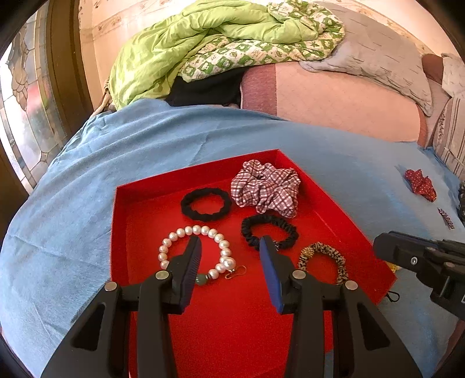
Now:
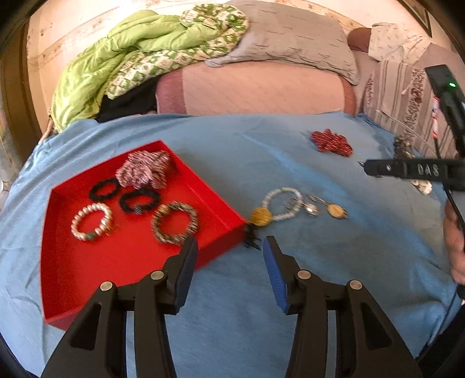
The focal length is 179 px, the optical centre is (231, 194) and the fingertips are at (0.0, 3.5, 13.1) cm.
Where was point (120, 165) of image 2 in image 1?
[231, 175]
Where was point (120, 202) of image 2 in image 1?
[243, 232]
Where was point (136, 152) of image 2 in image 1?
[254, 161]
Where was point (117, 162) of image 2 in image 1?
[225, 168]
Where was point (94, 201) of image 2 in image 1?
[195, 221]
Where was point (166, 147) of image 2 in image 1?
[290, 162]
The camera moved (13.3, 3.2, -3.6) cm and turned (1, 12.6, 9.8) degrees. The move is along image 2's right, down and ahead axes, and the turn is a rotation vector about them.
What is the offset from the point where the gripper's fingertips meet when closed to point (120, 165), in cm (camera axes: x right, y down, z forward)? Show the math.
In image 1: (231, 175)
Lens distortion: too large to triangulate
Depth by eye ≈ 27.1 cm
Right of the camera ≈ -19.7 cm
Down from the camera ≈ -5.1 cm
Offset = (right, down, depth) - fingertips = (-19.7, -5.1, 27.1) - (0.0, 3.5, 13.1) = (-19.7, -8.6, 14.0) cm
Between the fingers? no
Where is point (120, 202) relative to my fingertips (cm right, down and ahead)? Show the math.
In image 1: (243, 232)
Lens distortion: too large to triangulate
Depth by eye ≈ 20.9 cm
Right of the camera ≈ -15.1 cm
Down from the camera ≈ 1.1 cm
Offset = (right, down, depth) - fingertips = (-15.1, 1.1, 20.9) - (0.0, 3.5, 13.1) = (-15.1, -2.4, 7.8) cm
Between the fingers? no
